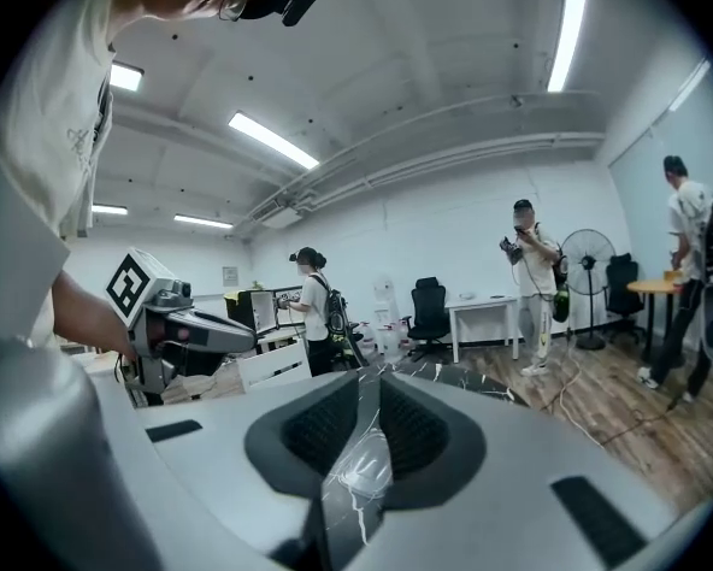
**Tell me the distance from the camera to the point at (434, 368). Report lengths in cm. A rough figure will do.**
65

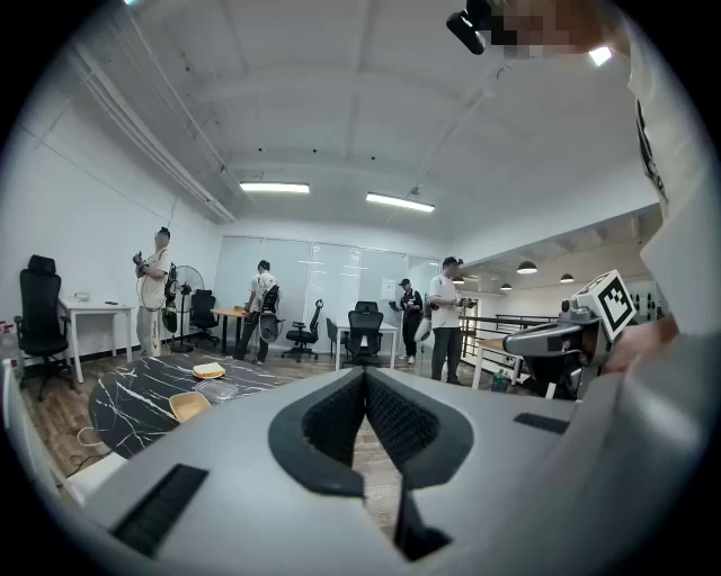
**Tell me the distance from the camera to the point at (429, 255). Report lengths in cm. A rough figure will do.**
395

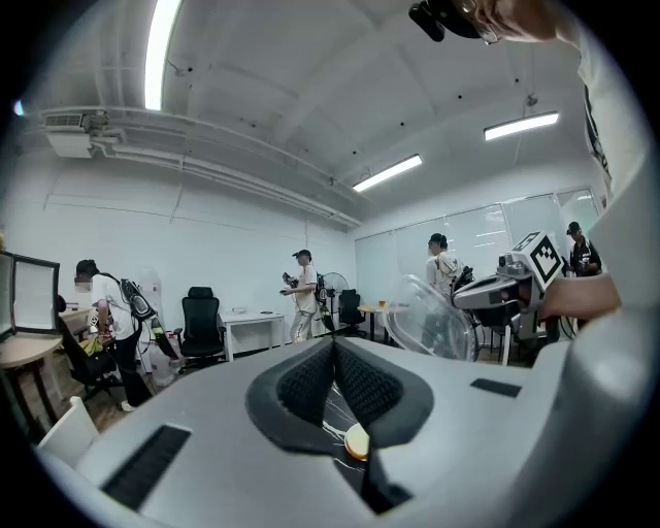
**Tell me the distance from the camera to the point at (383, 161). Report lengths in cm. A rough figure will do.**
266

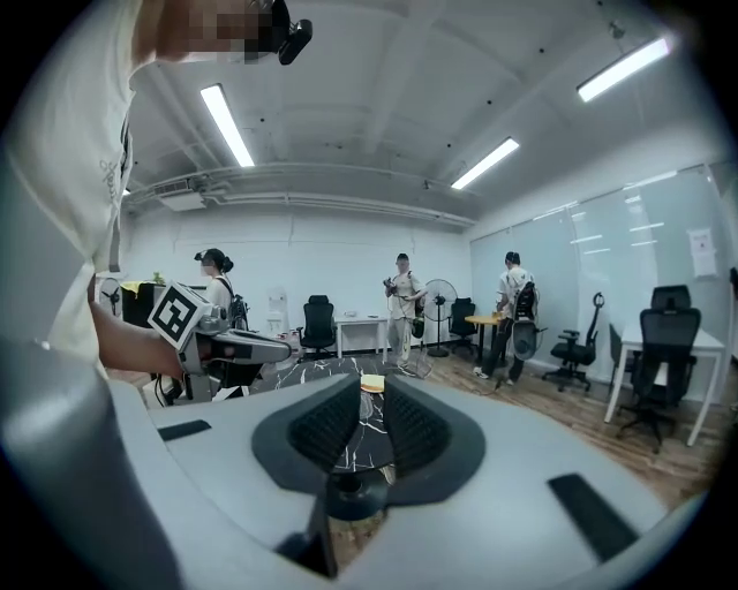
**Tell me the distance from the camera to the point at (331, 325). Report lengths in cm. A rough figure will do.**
287

